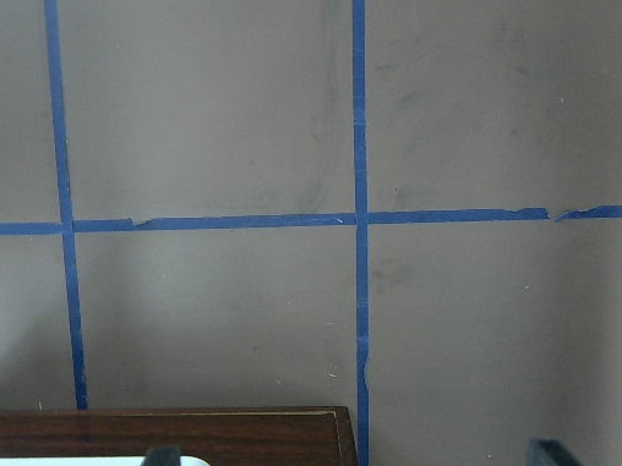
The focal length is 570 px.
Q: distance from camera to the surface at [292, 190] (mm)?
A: 463
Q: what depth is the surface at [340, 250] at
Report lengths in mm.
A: 469
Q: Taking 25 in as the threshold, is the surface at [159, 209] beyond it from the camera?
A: No.
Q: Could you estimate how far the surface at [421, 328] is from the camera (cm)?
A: 47.6
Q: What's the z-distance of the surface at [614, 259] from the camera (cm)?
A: 46.8
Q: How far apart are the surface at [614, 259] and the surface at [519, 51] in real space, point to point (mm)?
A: 188
